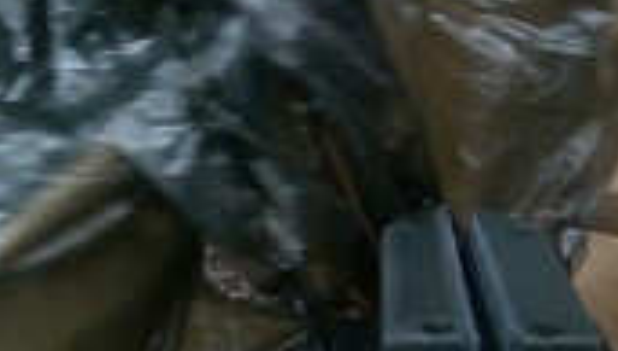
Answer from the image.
Could you check if the spot at [496, 197] is closer to the camera than 6.6 inches? (Y/N)

Y

I need to know if the spot at [442, 12] is closer than 2 inches to the camera. (Y/N)

N

How far does the spot at [558, 52] lie from the point of view of this shot in inches?

4.3

Now find how far the spot at [413, 103] is from the spot at [272, 88]. Give it in inches.

0.8

how far is the spot at [496, 197] from the spot at [558, 52] in real life
Give it in inches.

0.9

I'm checking: the spot at [337, 204] further than 9 inches from the camera? (Y/N)

N

Can you tell how far the spot at [543, 139] is from the camera in inches?

4.6

From the camera, how far is the spot at [272, 88] in inches?

3.9

